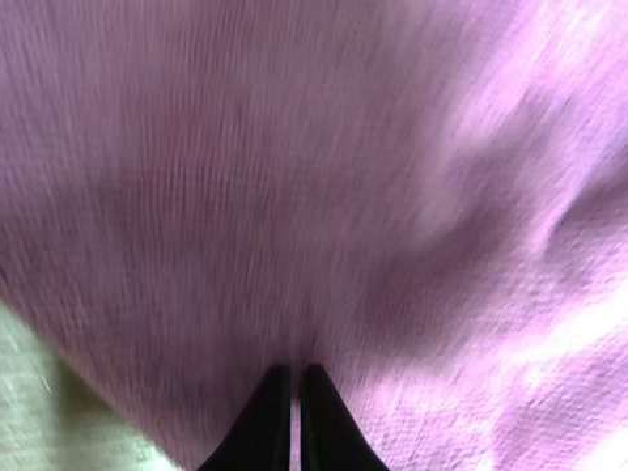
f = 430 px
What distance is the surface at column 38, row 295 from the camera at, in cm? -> The depth is 8.0 cm.
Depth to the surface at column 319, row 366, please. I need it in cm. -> About 9.0 cm from the camera.
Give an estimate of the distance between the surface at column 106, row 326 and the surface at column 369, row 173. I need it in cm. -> They're about 6.1 cm apart.
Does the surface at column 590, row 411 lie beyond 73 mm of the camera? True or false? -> true
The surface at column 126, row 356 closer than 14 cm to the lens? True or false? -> true
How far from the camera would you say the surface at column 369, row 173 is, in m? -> I'd estimate 0.087 m.
